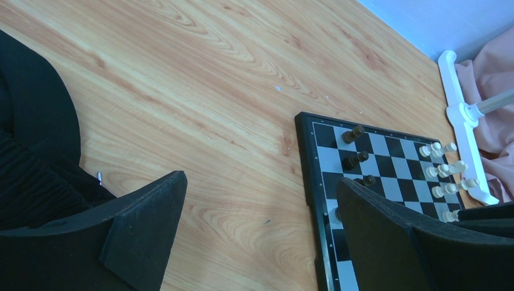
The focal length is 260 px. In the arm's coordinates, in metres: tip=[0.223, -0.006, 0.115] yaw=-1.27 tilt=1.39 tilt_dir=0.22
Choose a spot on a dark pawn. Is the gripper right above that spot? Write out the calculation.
Dark pawn: pixel (348, 136)
Going straight down, the gripper lands at: (209, 219)
Gap right in the picture ≈ 0.156 m
Gap up in the picture ≈ 0.116 m
Picture right, in the arm's axes = (cos(yaw), sin(yaw)) = (cos(-1.27), sin(-1.27)) = (0.296, -0.955)
Picture up, in the arm's axes = (-sin(yaw), cos(yaw)) = (0.955, 0.296)
Move = gap right × picture right + gap up × picture up = 0.156 × (0.296, -0.955) + 0.116 × (0.955, 0.296) = (0.157, -0.115) m
Goal = tip + move = (0.223, -0.006) + (0.157, -0.115) = (0.380, -0.121) m
Length of the move = √(0.157² + (-0.115)²) = 0.195 m
Lined up (within 0.02 m)? 0.195 ≥ 0.02, so no
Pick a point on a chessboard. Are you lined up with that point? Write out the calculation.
Chessboard: pixel (395, 163)
Going straight down, the gripper lands at: (209, 219)
Gap right in the picture ≈ 0.246 m
Gap up in the picture ≈ 0.102 m
Picture right, in the arm's axes = (cos(yaw), sin(yaw)) = (cos(-1.27), sin(-1.27)) = (0.296, -0.955)
Picture up, in the arm's axes = (-sin(yaw), cos(yaw)) = (0.955, 0.296)
Move = gap right × picture right + gap up × picture up = 0.246 × (0.296, -0.955) + 0.102 × (0.955, 0.296) = (0.170, -0.205) m
Goal = tip + move = (0.223, -0.006) + (0.170, -0.205) = (0.393, -0.211) m
Length of the move = √(0.170² + (-0.205)²) = 0.266 m
Lined up (within 0.02 m)? 0.266 ≥ 0.02, so no
